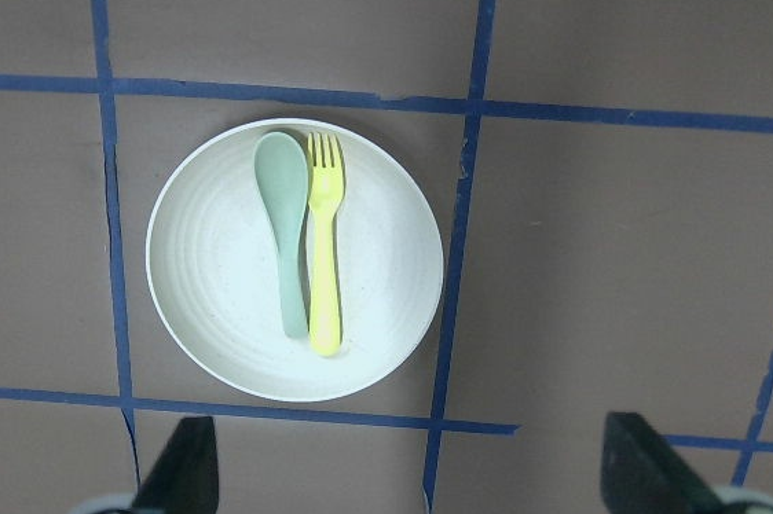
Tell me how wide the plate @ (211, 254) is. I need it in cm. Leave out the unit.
20.3
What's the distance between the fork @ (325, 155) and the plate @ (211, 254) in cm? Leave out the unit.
11.3
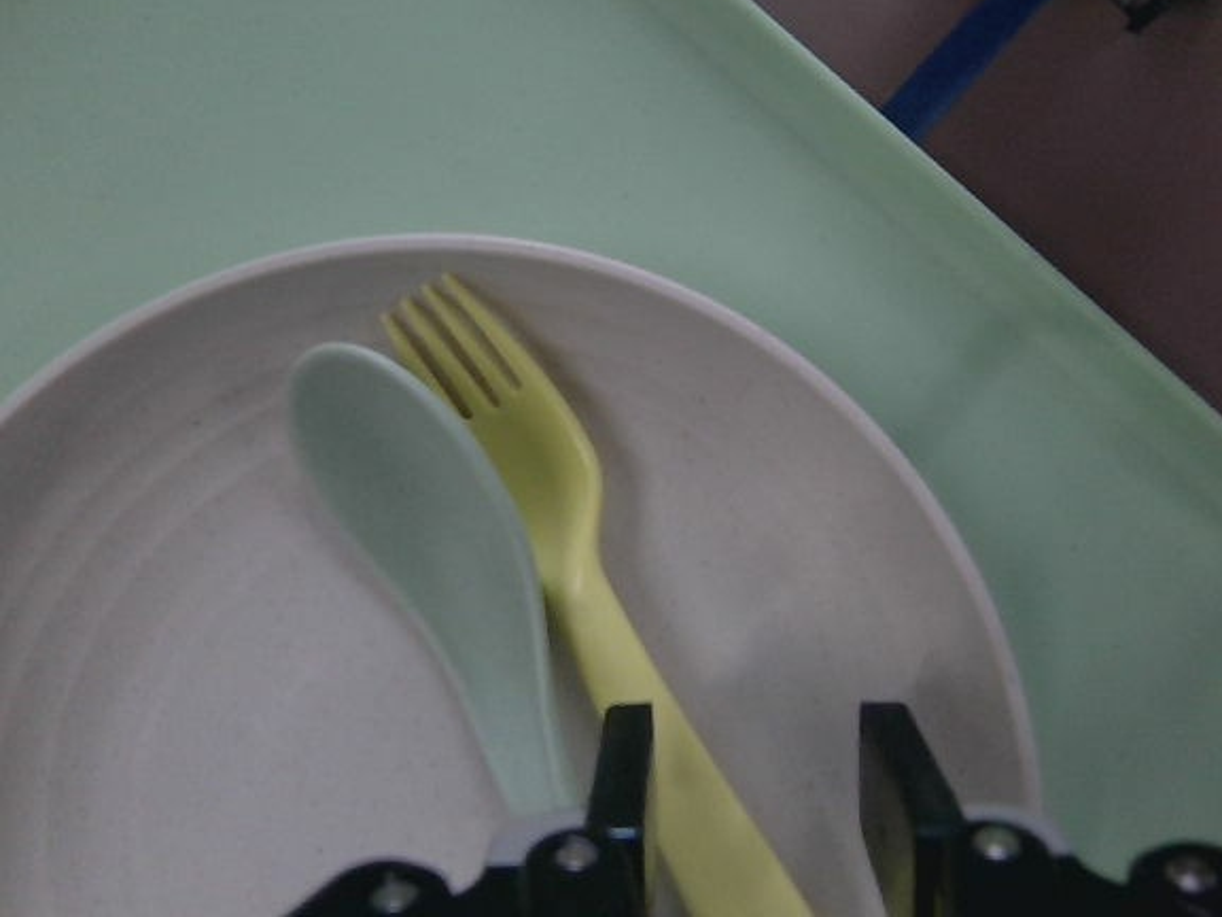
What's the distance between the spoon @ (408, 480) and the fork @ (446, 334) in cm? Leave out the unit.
2.8
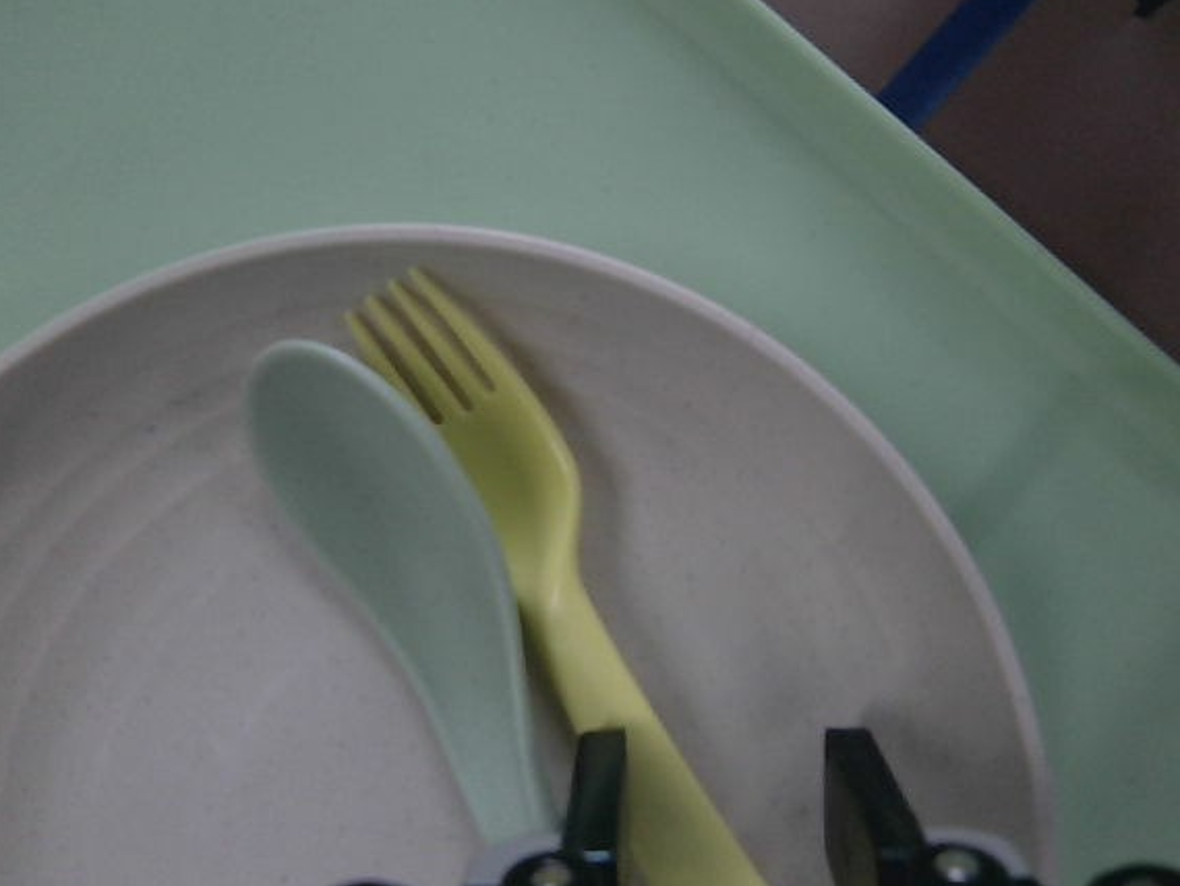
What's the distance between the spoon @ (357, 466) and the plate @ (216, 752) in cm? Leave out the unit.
5.8
